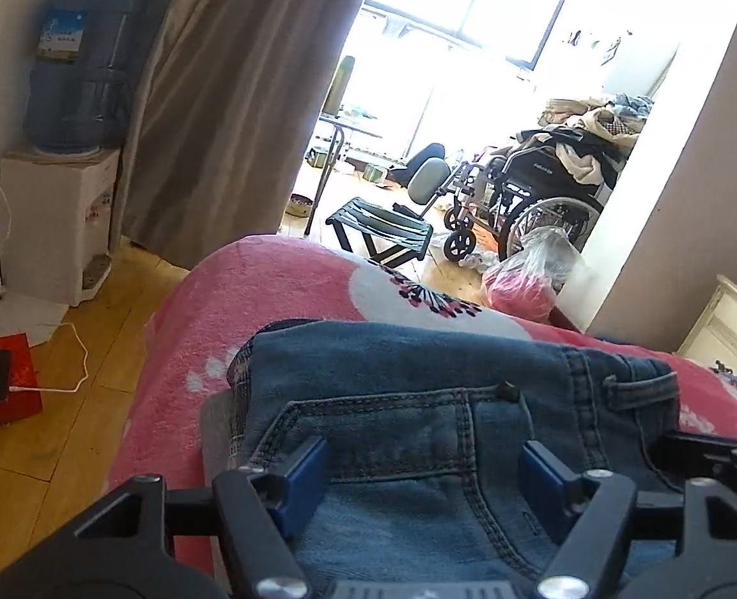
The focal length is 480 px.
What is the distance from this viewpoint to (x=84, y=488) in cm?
67.3

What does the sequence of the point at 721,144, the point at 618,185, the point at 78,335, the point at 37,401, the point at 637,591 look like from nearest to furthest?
1. the point at 637,591
2. the point at 37,401
3. the point at 78,335
4. the point at 721,144
5. the point at 618,185

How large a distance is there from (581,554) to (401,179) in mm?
2367

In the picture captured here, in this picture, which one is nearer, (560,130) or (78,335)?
(78,335)

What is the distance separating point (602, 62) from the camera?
6.990 ft

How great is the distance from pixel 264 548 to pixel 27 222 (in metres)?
1.164

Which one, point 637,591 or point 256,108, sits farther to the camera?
point 256,108

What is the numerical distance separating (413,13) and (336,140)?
54.72 inches

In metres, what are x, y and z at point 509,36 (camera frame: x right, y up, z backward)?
(0.846, 1.709, -2.638)

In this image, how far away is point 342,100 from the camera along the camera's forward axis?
5.589ft

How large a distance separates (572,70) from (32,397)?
2868 millimetres

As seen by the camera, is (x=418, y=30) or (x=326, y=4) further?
(x=418, y=30)

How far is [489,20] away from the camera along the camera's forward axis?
8.456ft

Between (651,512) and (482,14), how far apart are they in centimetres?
314.6

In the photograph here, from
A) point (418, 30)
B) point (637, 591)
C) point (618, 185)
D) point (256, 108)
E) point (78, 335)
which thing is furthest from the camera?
point (418, 30)

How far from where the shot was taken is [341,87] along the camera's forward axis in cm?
167.9

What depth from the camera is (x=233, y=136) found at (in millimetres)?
1180

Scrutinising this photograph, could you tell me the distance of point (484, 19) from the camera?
257.5 cm

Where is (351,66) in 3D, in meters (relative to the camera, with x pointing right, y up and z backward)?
(-0.084, 0.875, -1.647)

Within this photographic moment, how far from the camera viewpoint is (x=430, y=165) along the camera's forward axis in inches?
81.86

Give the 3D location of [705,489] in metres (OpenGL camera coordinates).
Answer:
(0.064, -0.036, -0.070)

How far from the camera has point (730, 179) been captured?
1399 mm

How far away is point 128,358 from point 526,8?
2959mm
